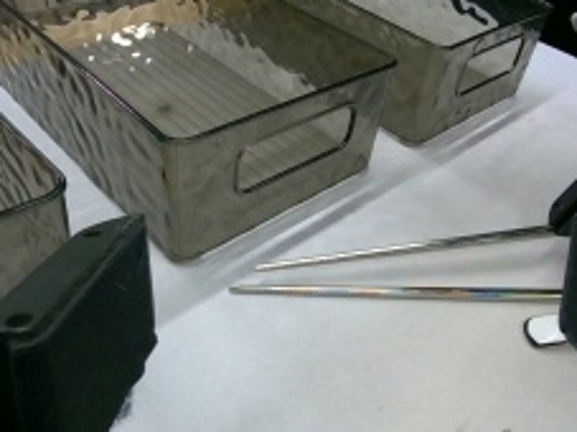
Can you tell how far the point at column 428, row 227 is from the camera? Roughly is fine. 0.32 metres
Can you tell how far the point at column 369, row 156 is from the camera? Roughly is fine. 0.35 metres
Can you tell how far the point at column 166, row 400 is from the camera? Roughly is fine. 0.23 metres
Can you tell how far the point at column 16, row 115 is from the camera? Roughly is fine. 0.37 metres
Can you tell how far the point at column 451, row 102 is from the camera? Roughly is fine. 0.38 metres
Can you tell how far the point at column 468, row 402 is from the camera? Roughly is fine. 0.24 metres
